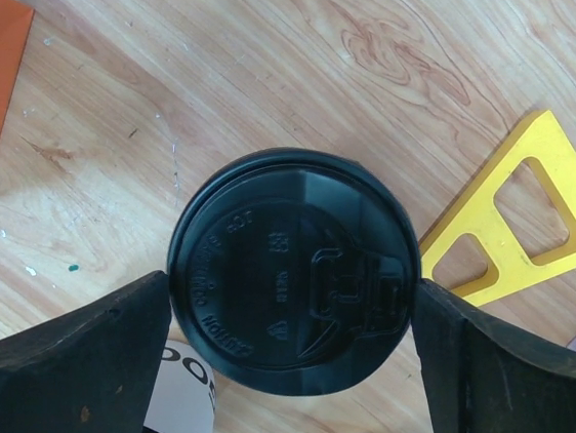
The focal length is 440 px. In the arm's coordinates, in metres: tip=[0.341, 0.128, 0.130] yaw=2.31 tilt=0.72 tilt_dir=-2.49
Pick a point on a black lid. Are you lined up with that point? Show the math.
Black lid: at (294, 259)
Spot straight below the gripper: (289, 283)
Offset right in the image ≈ 0.002 m
Offset up in the image ≈ 0.010 m
Image right, in the arm's axes = (cos(yaw), sin(yaw)) = (cos(2.31), sin(2.31)) = (-0.674, 0.739)
Image up, in the arm's axes = (-sin(yaw), cos(yaw)) = (-0.739, -0.674)
Move = offset right × image right + offset up × image up = 0.002 × (-0.674, 0.739) + 0.010 × (-0.739, -0.674) = (-0.009, -0.005) m
Target = tip + move = (0.341, 0.128) + (-0.009, -0.005) = (0.332, 0.123) m
Distance to move = √((-0.009)² + (-0.005)²) = 0.010 m
Lined up (within 0.02 m)? 0.010 < 0.02, so yes
